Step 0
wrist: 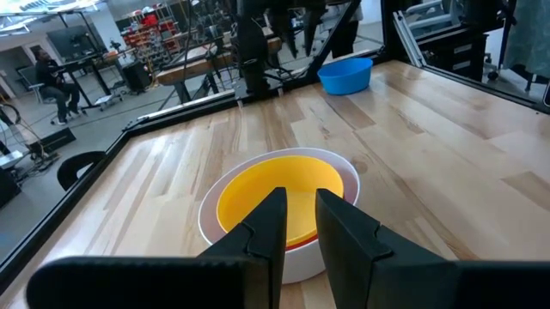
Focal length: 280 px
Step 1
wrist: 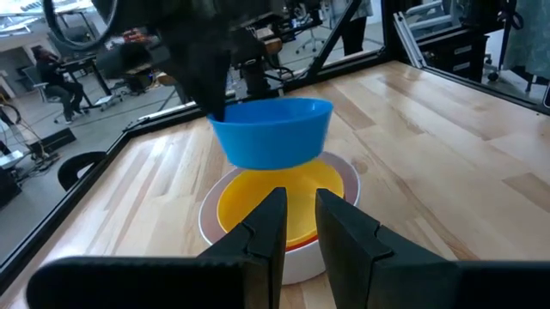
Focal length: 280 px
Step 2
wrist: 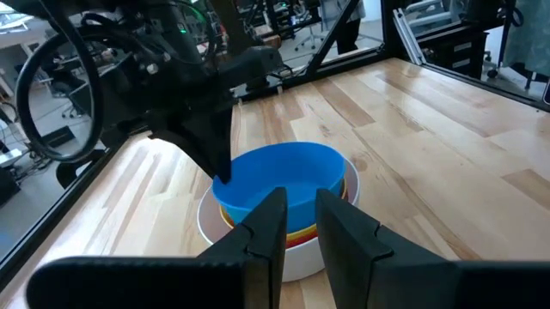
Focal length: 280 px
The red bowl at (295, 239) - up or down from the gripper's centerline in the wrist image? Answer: Down.
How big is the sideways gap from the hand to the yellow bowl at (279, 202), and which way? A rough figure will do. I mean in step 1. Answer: Left: 0.01 metres.
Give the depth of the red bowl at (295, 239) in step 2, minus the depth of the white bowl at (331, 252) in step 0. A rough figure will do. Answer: 0.12 metres.
